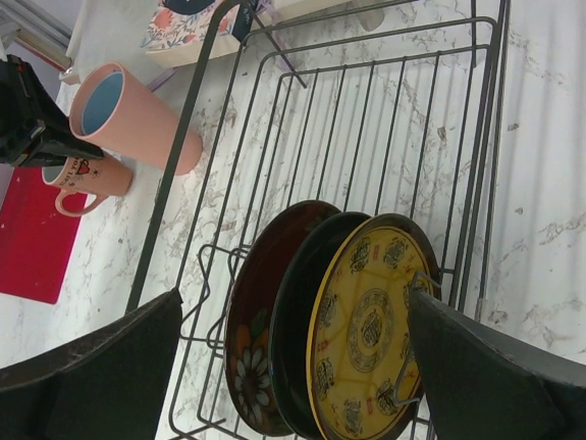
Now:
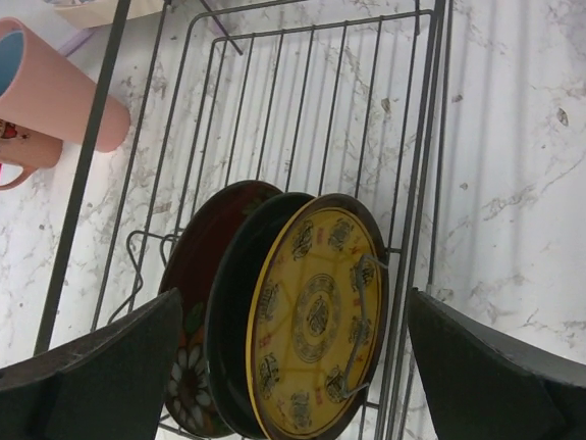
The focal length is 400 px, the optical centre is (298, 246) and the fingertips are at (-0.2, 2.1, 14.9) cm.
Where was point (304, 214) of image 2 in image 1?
[362, 231]
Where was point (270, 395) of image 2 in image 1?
[326, 397]
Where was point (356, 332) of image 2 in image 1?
[407, 348]
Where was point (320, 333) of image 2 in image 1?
[373, 345]
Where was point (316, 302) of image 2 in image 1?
[370, 315]
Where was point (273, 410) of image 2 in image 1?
[328, 412]
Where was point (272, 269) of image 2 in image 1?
[332, 279]
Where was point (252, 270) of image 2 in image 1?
[313, 281]
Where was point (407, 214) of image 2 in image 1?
[460, 237]
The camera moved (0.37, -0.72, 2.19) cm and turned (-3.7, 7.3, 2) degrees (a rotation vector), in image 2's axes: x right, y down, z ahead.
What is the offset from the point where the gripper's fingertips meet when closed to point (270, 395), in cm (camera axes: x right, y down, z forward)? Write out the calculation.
Same point in image 1: (326, 397)
Lens distortion: small
Without the rotation = (326, 397) rotated by (3.7, -7.3, -2) degrees = (280, 368)
Disparity in y = 368 - 395 = -27 px
Pixels from centre = 368 - 246 = 122 px
Depth = (focal length * move down - pixels from centre * move ahead) / disparity = (400 * (-0.72) - 122 * 2.19) / (-27) = (-288 - 267.18) / (-27) = -555.18 / (-27) = 20.6 cm
Right of the camera = (x - centre x) * depth / focal length = (270 - 298) * 20.6 / 400 = -1.4 cm
Down from the camera = (y - centre y) * depth / focal length = (395 - 246) * 20.6 / 400 = 7.7 cm
From the fingertips = (right, down, depth) - fingertips = (-1.4, 7.7, 20.6) - (-0.2, 2.1, 14.9) = (-1.2, 5.6, 5.7) cm
Between the fingers? no
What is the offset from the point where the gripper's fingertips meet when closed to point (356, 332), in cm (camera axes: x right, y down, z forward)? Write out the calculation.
Same point in image 1: (407, 348)
Lens distortion: small
Without the rotation = (407, 348) rotated by (3.7, -7.3, -2) degrees = (356, 316)
Disparity in y = 316 - 332 = -16 px
Pixels from centre = 316 - 246 = 70 px
Depth = (focal length * move down - pixels from centre * move ahead) / disparity = (400 * (-0.72) - 70 * 2.19) / (-16) = (-288 - 153.3) / (-16) = -441.3 / (-16) = 27.6 cm
Right of the camera = (x - centre x) * depth / focal length = (356 - 298) * 27.6 / 400 = 4.0 cm
Down from the camera = (y - centre y) * depth / focal length = (332 - 246) * 27.6 / 400 = 5.9 cm
From the fingertips = (right, down, depth) - fingertips = (4.0, 5.9, 27.6) - (-0.2, 2.1, 14.9) = (4.2, 3.8, 12.7) cm
Between the fingers? no
